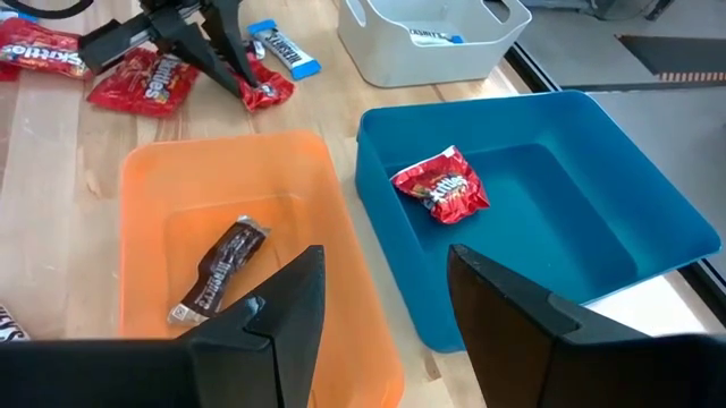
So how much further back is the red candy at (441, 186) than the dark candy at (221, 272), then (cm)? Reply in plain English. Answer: by 8.1 cm
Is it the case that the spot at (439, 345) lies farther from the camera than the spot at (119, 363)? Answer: Yes
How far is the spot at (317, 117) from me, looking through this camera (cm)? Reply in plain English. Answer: Roughly 36.6 cm from the viewpoint.
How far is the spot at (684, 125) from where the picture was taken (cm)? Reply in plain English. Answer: Around 208.4 cm.
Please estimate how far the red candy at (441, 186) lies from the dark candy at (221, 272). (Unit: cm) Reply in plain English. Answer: About 18.9 cm.
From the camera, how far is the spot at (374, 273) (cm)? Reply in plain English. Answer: 28.5 cm.
